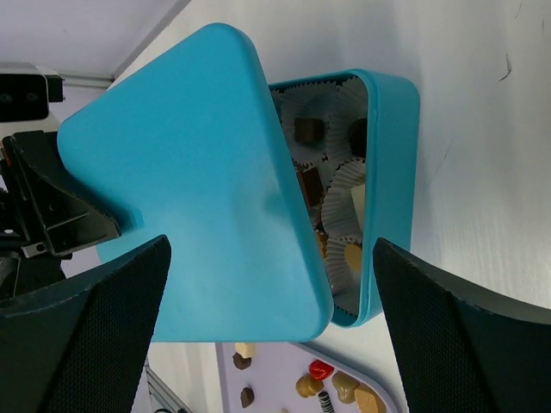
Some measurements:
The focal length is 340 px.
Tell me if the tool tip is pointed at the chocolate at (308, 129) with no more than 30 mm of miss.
no
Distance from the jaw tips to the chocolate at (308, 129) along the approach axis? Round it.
~16 cm
